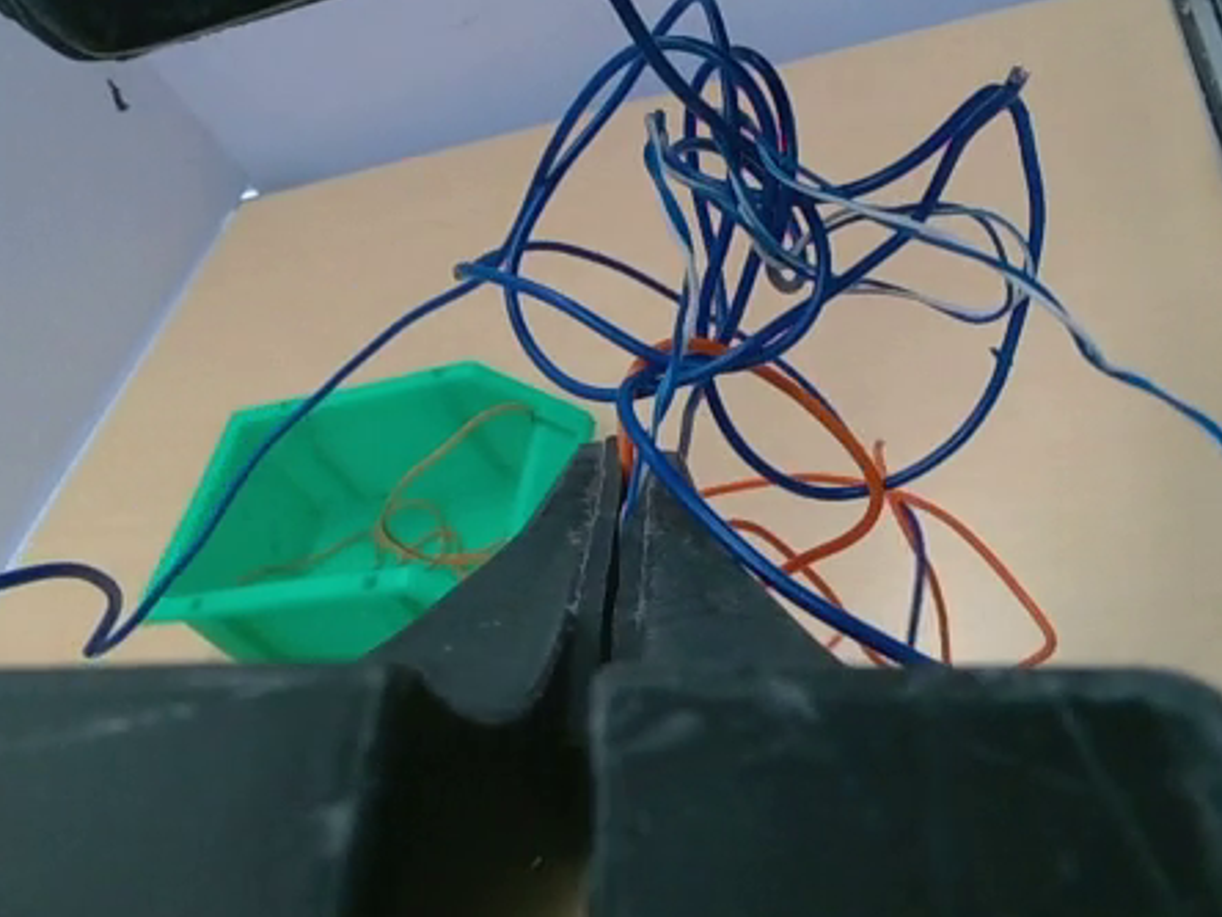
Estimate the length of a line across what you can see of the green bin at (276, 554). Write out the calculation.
Physical size ≈ 17.3 cm
Opposite edges: (219, 646), (515, 382)
Size in the image = √((515 − 219)² + (646 − 382)²) = 397 px
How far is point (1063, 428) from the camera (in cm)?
45.1
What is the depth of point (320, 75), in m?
0.82
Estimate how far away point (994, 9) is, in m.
0.71
